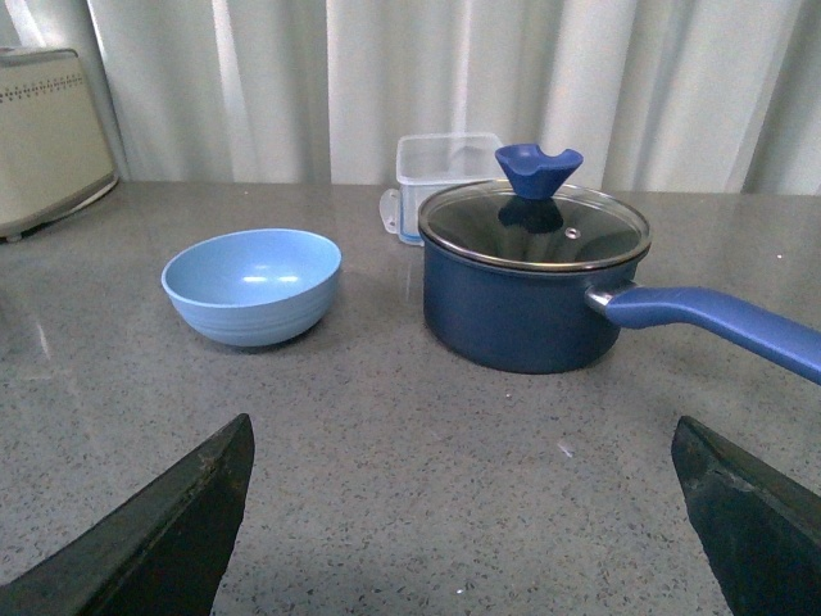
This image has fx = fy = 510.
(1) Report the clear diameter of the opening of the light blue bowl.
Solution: 12.7 cm
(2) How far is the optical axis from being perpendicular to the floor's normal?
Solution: 31 degrees
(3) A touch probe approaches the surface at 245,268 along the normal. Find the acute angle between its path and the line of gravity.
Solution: 62 degrees
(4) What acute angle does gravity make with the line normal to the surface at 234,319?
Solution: 72 degrees
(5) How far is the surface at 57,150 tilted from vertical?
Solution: 0 degrees
